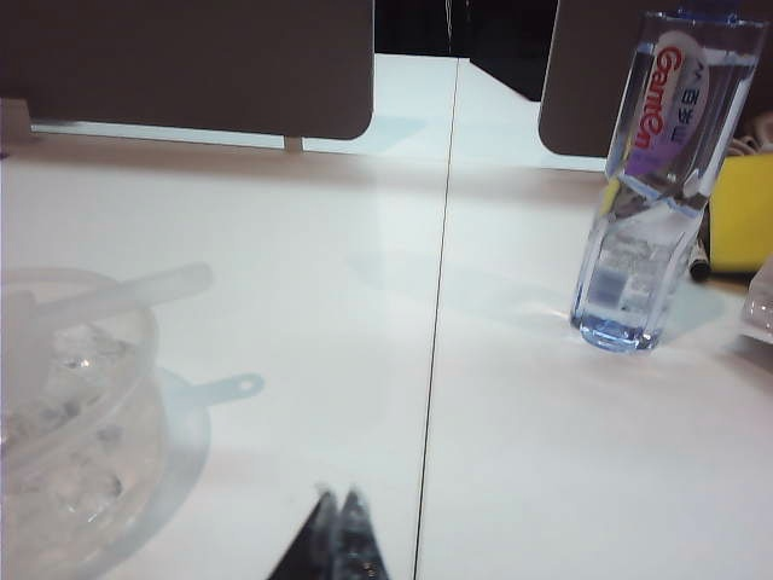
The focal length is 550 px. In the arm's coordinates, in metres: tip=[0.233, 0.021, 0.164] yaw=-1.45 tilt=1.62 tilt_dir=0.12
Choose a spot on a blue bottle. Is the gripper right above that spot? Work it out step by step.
Blue bottle: at (696, 54)
Where the gripper would land: below the image
Gap right in the image ≈ 0.155 m
Gap up in the image ≈ 0.237 m
Image right, in the arm's axes = (cos(yaw), sin(yaw)) = (cos(-1.45), sin(-1.45)) = (0.121, -0.993)
Image up, in the arm's axes = (-sin(yaw), cos(yaw)) = (0.993, 0.121)
Move = gap right × image right + gap up × image up = 0.155 × (0.121, -0.993) + 0.237 × (0.993, 0.121) = (0.254, -0.125) m
Target = tip + move = (0.233, 0.021) + (0.254, -0.125) = (0.487, -0.104) m
Distance to move = √(0.254² + (-0.125)²) = 0.283 m
Lined up (within 0.02 m)? 0.283 ≥ 0.02, so no
